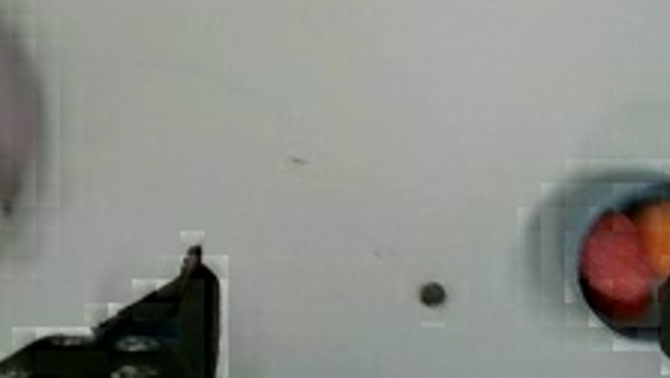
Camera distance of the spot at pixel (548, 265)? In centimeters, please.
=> 59.4
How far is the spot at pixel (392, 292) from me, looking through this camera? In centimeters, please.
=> 58.7
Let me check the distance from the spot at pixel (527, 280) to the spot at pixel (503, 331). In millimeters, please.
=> 35
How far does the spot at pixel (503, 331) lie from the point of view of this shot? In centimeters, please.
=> 59.5
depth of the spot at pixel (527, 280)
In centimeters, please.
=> 59.6
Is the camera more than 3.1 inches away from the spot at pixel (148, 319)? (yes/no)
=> Yes
